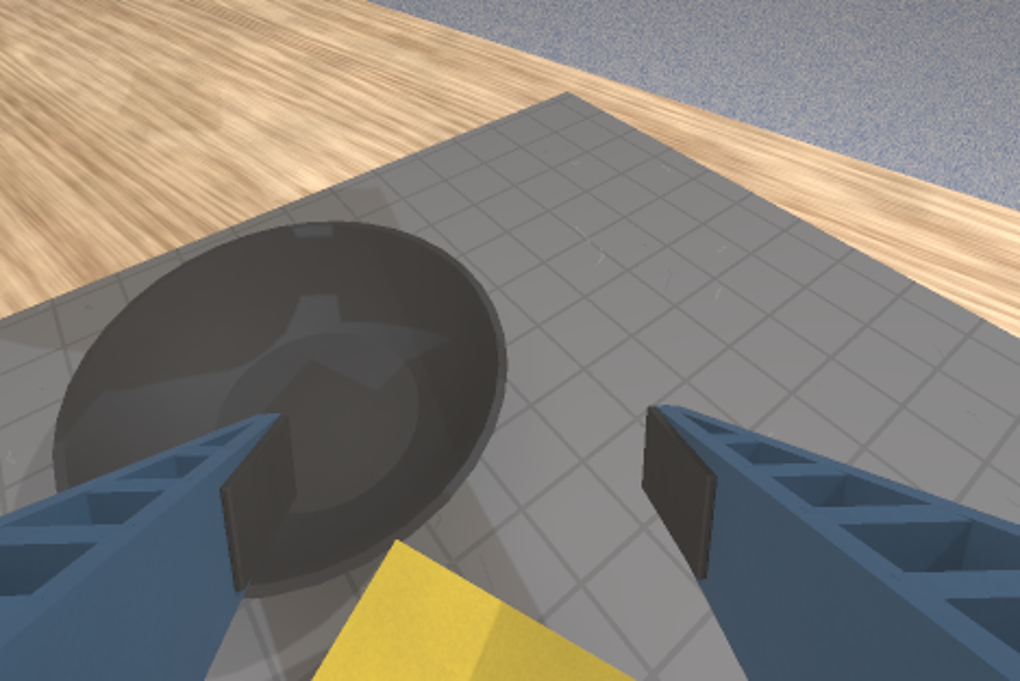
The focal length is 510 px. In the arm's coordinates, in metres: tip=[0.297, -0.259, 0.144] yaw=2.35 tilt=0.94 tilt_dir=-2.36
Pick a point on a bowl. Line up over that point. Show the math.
Bowl: at (318, 353)
Where the gripper would land if it went straight down: (473, 562)
Error right in the picture ≈ -0.063 m
Error up in the picture ≈ 0.082 m
Picture right, in the arm's axes = (cos(yaw), sin(yaw)) = (cos(2.35), sin(2.35)) = (-0.703, 0.711)
Picture up, in the arm's axes = (-sin(yaw), cos(yaw)) = (-0.711, -0.703)
Move = error right × picture right + error up × picture up = -0.063 × (-0.703, 0.711) + 0.082 × (-0.711, -0.703) = (-0.014, -0.102) m
Goal = tip + move = (0.297, -0.259) + (-0.014, -0.102) = (0.283, -0.361) m
Distance to move = √((-0.014)² + (-0.102)²) = 0.103 m
Lined up already (within 0.02 m)? 0.103 ≥ 0.02, so no
